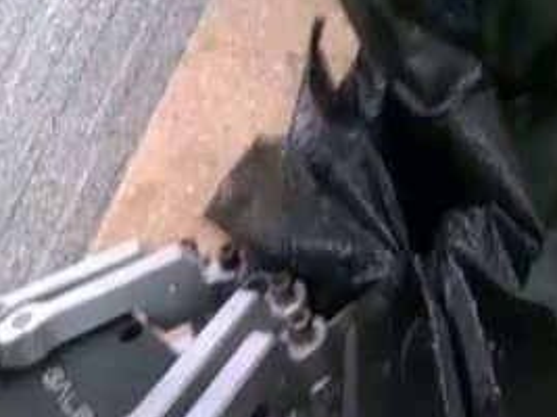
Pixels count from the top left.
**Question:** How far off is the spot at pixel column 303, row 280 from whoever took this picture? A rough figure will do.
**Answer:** 14cm

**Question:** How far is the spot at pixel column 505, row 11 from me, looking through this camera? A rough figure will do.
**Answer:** 12cm

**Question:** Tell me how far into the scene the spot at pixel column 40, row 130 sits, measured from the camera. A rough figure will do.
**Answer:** 72cm

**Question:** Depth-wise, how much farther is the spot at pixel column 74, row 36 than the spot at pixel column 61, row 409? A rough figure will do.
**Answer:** 64cm

